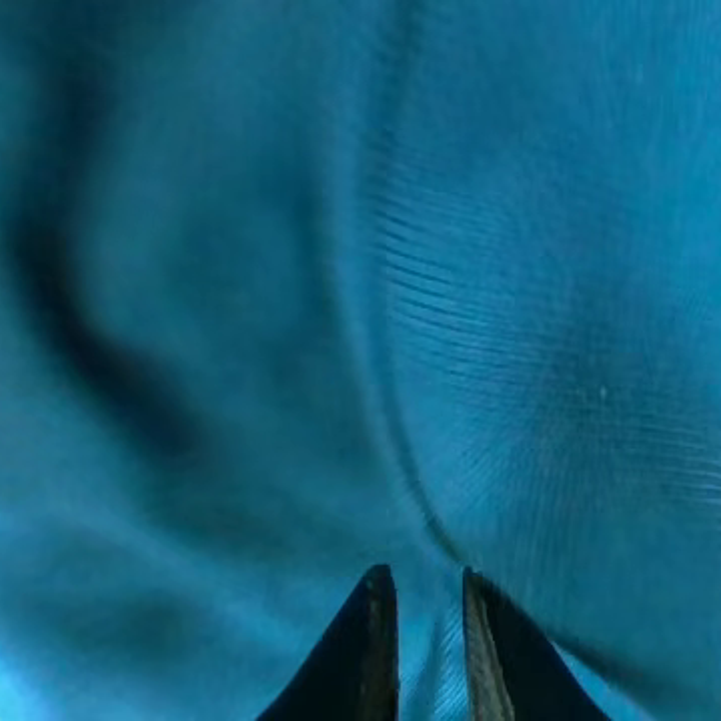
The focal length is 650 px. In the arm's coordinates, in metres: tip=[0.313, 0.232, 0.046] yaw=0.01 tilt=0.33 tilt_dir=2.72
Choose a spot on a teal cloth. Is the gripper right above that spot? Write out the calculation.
Teal cloth: at (319, 289)
Spot straight below the gripper: (513, 458)
Offset right in the picture ≈ -0.045 m
Offset up in the picture ≈ 0.033 m
Picture right, in the arm's axes = (cos(yaw), sin(yaw)) = (cos(0.01), sin(0.01)) = (1.000, 0.010)
Picture up, in the arm's axes = (-sin(yaw), cos(yaw)) = (-0.010, 1.000)
Move = offset right × picture right + offset up × picture up = -0.045 × (1.000, 0.010) + 0.033 × (-0.010, 1.000) = (-0.045, 0.033) m
New position = tip + move = (0.313, 0.232) + (-0.045, 0.033) = (0.268, 0.265) m
Length of the move = √((-0.045)² + 0.033²) = 0.056 m
Lined up (within 0.02 m)? 0.056 ≥ 0.02, so no
